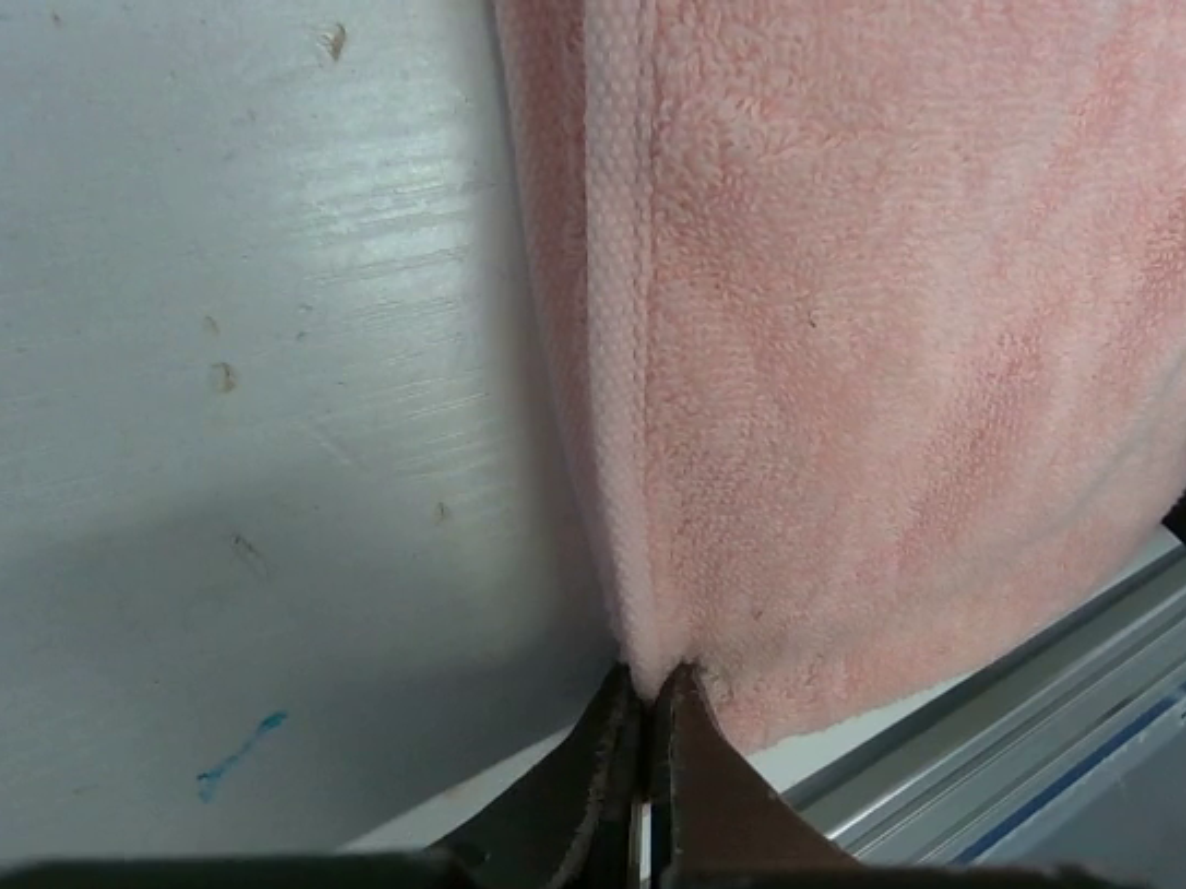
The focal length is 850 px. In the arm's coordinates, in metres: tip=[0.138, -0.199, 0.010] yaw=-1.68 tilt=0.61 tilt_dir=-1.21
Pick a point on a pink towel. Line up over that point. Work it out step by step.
Pink towel: pixel (918, 285)
Spot straight below the gripper: (648, 658)
Offset right in the image ≈ 0.039 m
Offset up in the image ≈ 0.065 m
Image right, in the arm's axes = (cos(yaw), sin(yaw)) = (cos(-1.68), sin(-1.68)) = (-0.109, -0.994)
Image up, in the arm's axes = (-sin(yaw), cos(yaw)) = (0.994, -0.109)
Move = offset right × image right + offset up × image up = 0.039 × (-0.109, -0.994) + 0.065 × (0.994, -0.109) = (0.060, -0.046) m
Target = tip + move = (0.138, -0.199) + (0.060, -0.046) = (0.198, -0.245) m
Length of the move = √(0.060² + (-0.046)²) = 0.076 m
Already lined up (within 0.02 m)? 0.076 ≥ 0.02, so no
